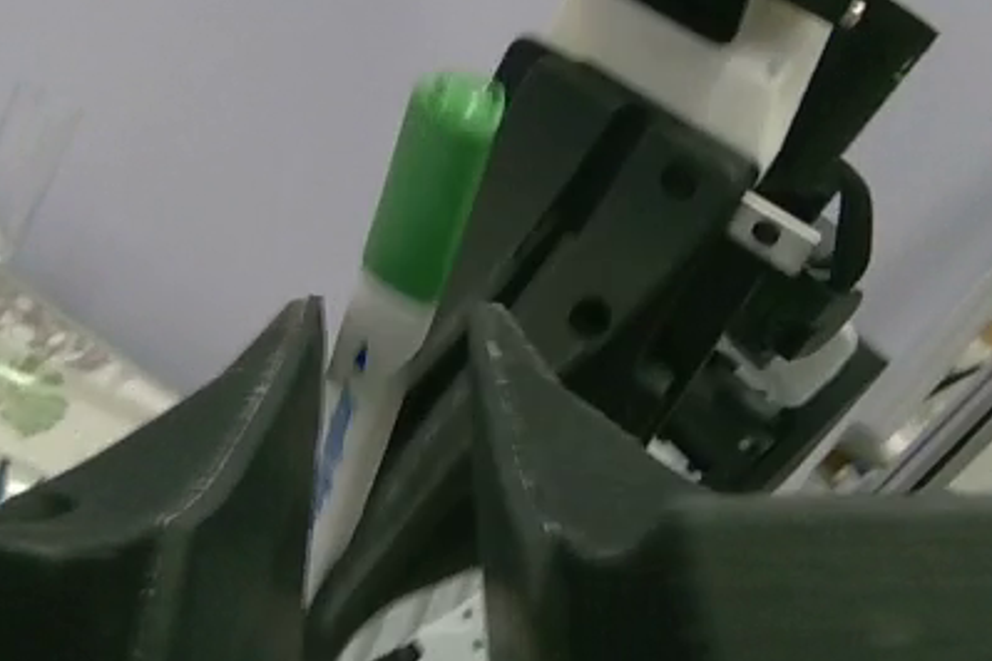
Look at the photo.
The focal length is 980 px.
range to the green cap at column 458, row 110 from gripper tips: 4 centimetres
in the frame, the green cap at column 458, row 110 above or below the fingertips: above
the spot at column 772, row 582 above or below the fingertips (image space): below
